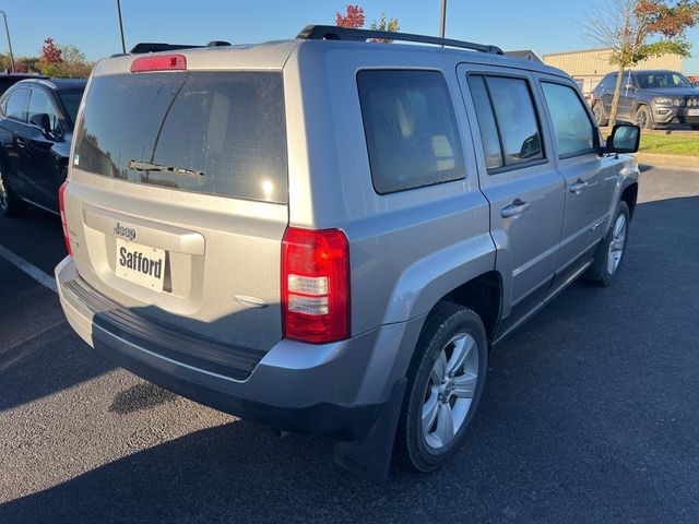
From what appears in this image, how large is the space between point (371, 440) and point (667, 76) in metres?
17.8

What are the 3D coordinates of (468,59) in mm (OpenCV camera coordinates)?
(585, -1000, 2721)

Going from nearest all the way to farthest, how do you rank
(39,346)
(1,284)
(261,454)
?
(261,454)
(39,346)
(1,284)

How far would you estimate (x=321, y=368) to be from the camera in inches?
74.9

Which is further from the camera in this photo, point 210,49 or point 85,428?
point 85,428

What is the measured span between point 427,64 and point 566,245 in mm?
1858

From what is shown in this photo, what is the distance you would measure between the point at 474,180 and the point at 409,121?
0.51m

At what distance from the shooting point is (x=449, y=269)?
231 cm

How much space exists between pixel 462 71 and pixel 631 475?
6.70 feet

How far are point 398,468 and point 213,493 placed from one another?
0.83 m

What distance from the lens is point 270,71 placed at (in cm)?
195

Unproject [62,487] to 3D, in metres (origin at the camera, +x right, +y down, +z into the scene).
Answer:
(-1.27, 1.00, 2.44)

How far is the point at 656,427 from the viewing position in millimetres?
2910

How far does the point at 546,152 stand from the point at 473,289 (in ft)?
3.69

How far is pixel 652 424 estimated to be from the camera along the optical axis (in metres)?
2.94

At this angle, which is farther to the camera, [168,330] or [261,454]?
[261,454]

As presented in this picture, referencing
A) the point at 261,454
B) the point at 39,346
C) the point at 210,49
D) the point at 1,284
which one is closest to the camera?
the point at 210,49

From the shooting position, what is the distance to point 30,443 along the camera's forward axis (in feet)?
9.04

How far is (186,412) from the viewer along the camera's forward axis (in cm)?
301

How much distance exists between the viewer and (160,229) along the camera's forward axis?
85.7 inches

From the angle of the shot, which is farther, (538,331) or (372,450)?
(538,331)

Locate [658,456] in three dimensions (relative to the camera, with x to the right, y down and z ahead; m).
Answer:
(1.50, 0.95, 2.67)

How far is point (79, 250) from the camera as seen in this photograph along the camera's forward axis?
2.78 meters
